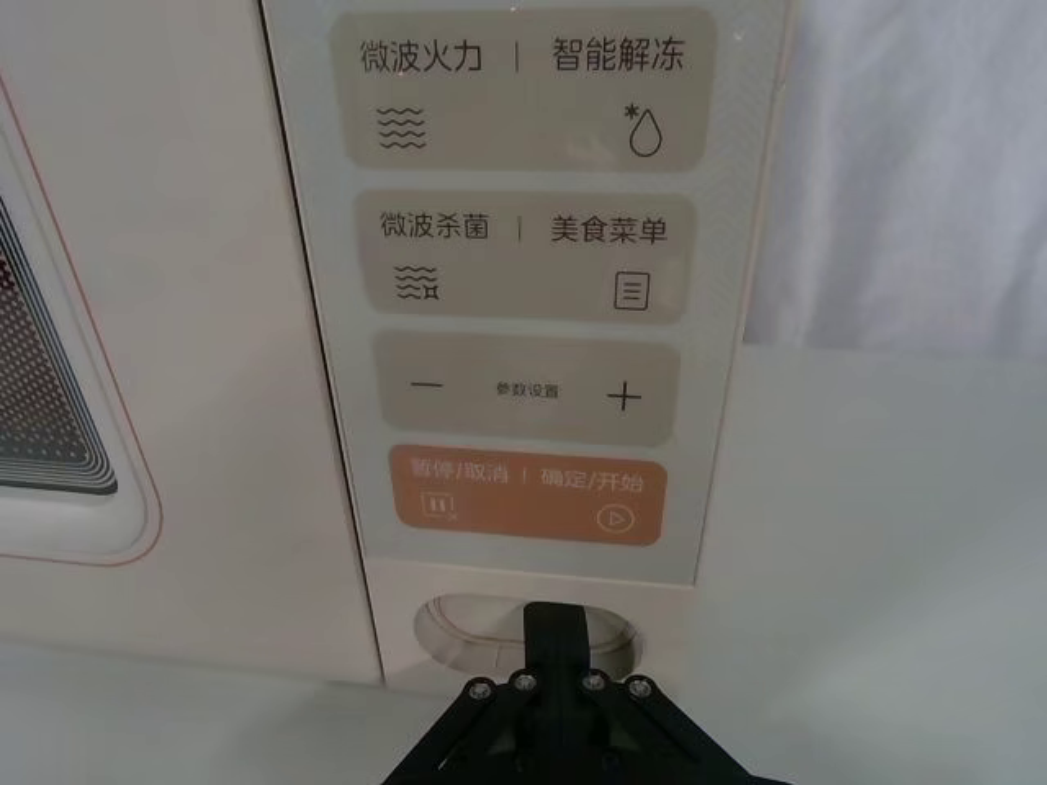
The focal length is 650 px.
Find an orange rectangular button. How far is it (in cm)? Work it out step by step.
Location: (521, 494)
Endpoints: (392, 484), (663, 505)
Size in the image = sqrt((663 - 392)^2 + (505 - 484)^2) = 272 px
Real size: about 5.9 cm
Depth = focal length * real size / size in the image = 650 * 5.9 / 272 = 14.1 cm
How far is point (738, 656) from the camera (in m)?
0.21
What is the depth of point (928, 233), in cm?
43.1
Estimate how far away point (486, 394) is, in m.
0.13
